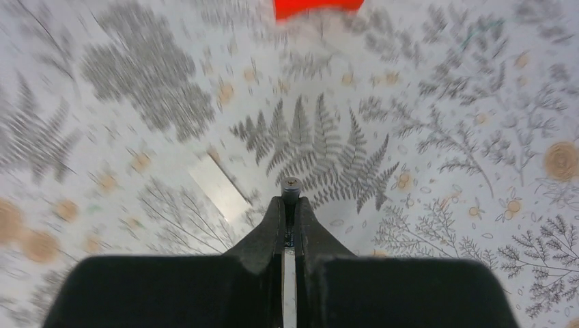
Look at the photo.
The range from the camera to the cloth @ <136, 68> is 0.255 m.
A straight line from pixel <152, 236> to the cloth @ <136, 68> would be 0.148 m long.
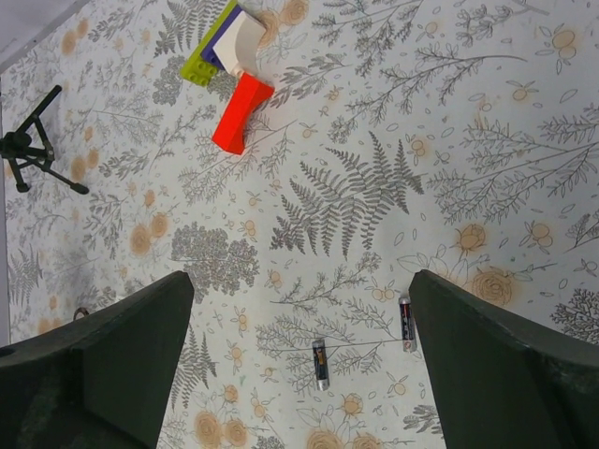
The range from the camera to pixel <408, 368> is 0.319 m.
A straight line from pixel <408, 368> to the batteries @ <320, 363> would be 0.079 m long.
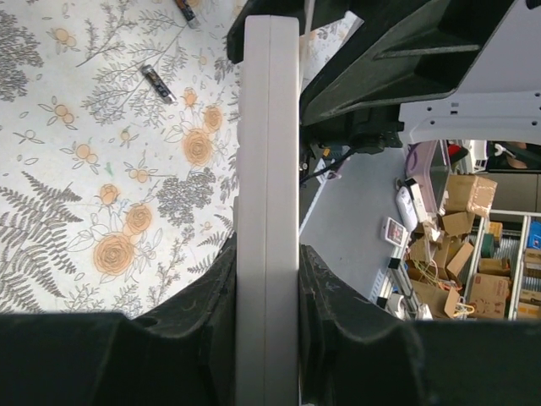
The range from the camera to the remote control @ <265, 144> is 0.118 m.
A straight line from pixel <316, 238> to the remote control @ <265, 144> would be 0.519 m long.
